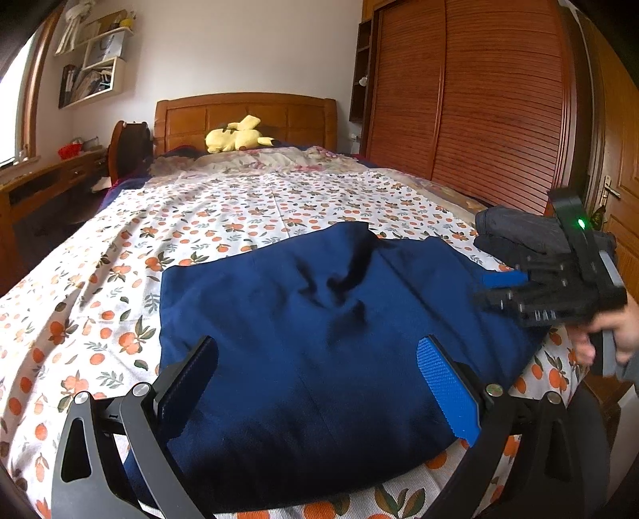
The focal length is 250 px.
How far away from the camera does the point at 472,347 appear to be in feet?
0.663

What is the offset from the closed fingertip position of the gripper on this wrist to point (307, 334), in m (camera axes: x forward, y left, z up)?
(0.107, 0.011, -0.031)

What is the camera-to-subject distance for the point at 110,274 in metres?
0.311

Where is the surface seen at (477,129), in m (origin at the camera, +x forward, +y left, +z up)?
(0.794, -0.714, 0.622)

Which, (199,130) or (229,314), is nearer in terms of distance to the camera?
(229,314)

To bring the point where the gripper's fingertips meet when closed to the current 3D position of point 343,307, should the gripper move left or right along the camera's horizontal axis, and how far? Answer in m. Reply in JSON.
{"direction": "right", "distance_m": 0.028}

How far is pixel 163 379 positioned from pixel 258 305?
20.1 centimetres

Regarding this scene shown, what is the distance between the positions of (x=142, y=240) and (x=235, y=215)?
0.791 feet

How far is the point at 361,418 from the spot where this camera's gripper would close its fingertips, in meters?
0.079

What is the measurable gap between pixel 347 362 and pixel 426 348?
112 mm

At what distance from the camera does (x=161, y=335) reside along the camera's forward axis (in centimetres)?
21.4

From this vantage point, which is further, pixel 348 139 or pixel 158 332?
pixel 348 139

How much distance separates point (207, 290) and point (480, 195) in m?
1.105

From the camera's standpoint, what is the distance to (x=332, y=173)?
3.816 ft

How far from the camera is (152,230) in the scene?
46.1cm

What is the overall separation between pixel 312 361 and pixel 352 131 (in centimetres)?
226.6

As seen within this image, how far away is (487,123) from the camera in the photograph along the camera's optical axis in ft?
2.400

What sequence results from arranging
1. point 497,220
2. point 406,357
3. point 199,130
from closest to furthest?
point 406,357, point 497,220, point 199,130

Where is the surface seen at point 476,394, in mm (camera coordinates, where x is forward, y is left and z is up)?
(62, -54, -42)

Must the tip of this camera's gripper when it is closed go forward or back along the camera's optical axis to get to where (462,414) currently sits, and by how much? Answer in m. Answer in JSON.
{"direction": "back", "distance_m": 0.068}

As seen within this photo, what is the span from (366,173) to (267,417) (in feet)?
3.698

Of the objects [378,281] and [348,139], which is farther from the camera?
[348,139]

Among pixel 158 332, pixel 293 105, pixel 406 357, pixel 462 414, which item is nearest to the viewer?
pixel 462 414

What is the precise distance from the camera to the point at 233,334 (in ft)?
0.771

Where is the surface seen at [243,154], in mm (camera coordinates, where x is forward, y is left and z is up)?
(1405, 477, 732)

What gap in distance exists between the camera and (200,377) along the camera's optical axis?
88 mm

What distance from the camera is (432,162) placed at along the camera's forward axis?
3.662ft
